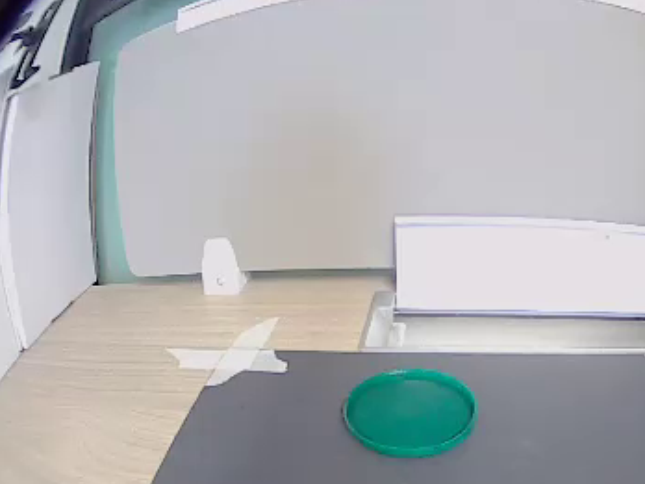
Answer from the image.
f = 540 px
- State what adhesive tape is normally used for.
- Sticking or holding things in place
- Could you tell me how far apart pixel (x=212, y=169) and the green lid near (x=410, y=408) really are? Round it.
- 34 cm.
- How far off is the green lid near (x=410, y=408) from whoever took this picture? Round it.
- 33 cm.
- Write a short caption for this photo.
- A round green lid-like object rests on a dark mat on a light wooden surface.
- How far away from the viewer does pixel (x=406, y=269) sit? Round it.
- 50 cm.
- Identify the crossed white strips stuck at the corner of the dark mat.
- They look like two pieces of tape stuck down in a cross.
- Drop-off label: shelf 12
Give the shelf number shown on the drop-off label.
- The drop-off label says shelf 12.
